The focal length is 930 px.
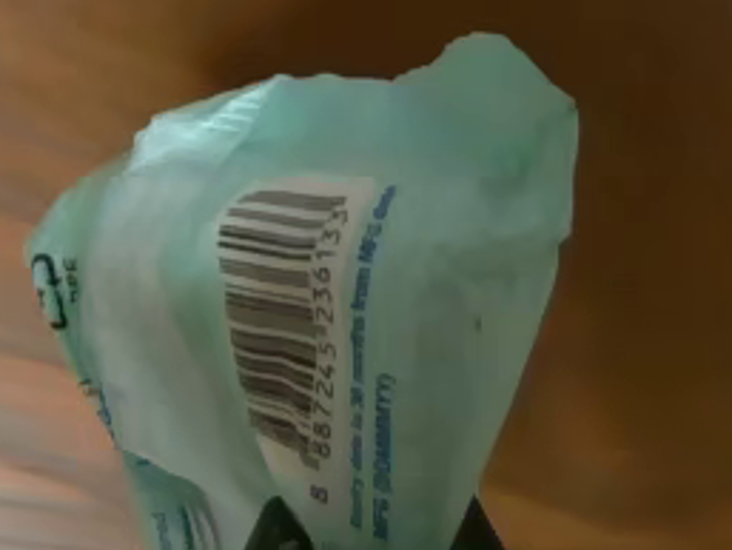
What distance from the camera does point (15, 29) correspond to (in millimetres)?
167

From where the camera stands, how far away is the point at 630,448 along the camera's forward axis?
0.729ft

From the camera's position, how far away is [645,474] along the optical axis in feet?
0.736

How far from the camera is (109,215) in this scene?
0.106 m

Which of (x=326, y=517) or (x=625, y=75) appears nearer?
(x=326, y=517)

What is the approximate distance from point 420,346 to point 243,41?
11.9 cm

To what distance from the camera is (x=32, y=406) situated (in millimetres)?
175

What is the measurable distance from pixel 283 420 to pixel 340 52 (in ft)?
0.398

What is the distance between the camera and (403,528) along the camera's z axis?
0.079 meters

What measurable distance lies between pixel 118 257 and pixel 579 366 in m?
0.137

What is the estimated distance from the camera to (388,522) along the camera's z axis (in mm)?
79

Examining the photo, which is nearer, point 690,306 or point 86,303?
point 86,303

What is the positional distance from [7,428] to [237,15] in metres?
0.091

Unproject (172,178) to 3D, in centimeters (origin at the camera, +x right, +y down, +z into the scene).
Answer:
(-2.2, -1.1, 10.3)

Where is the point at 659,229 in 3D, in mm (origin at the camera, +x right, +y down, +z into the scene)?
(69, -11, 219)

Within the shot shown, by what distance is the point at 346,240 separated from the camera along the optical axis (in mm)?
81

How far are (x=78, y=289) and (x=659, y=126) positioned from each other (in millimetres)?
153

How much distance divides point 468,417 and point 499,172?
2.2 cm

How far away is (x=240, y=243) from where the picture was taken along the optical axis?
3.47 inches

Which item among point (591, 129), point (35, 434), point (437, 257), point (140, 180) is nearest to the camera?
point (437, 257)

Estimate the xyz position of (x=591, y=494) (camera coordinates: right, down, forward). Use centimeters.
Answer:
(5.2, 5.1, 22.0)

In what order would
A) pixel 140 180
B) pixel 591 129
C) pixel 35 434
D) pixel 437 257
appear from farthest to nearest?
1. pixel 591 129
2. pixel 35 434
3. pixel 140 180
4. pixel 437 257

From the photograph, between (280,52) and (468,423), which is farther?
(280,52)
